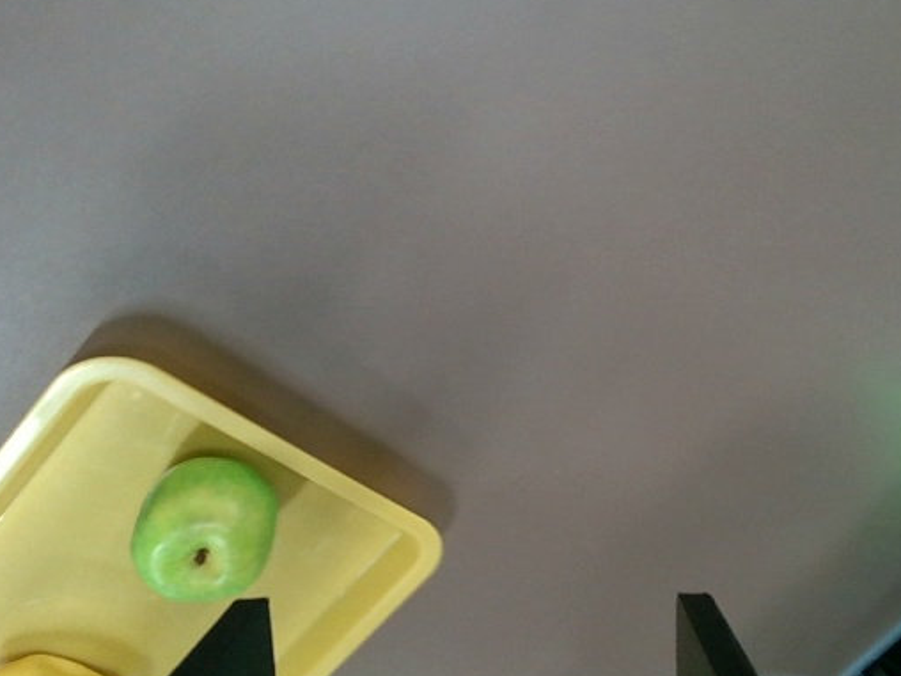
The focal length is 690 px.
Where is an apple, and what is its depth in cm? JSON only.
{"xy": [203, 538], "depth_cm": 37.9}
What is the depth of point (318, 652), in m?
0.505
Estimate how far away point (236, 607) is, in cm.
14.0
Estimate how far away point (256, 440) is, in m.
0.402
